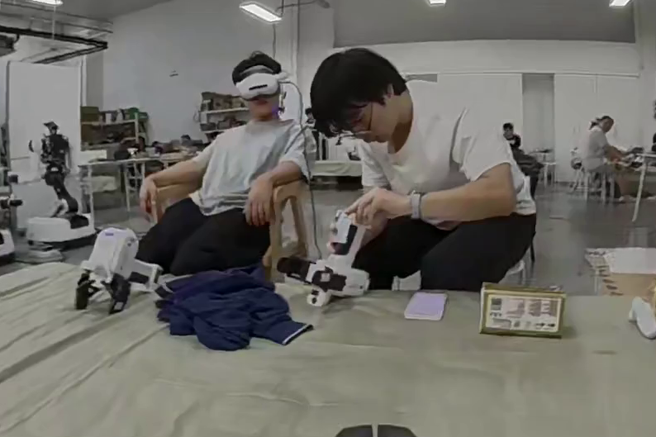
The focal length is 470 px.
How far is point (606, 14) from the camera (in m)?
7.763
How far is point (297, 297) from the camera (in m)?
1.072
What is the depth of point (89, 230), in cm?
379.5
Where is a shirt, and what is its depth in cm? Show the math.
Pixel: (254, 147)
Endpoints: (202, 179), (304, 145)
Span in pixels = √((304 - 202)² + (179 - 145)²) = 108 px
True span ≈ 41.7 cm
Distance = focal length × true span / span in pixels = 470 × 41.7 / 108 = 181.5 cm
